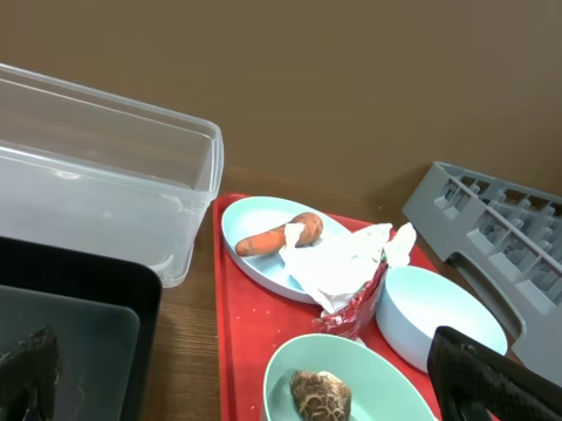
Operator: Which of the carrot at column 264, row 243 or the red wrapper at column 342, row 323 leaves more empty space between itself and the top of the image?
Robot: The red wrapper
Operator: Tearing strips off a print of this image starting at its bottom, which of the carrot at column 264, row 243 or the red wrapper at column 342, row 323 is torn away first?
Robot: The red wrapper
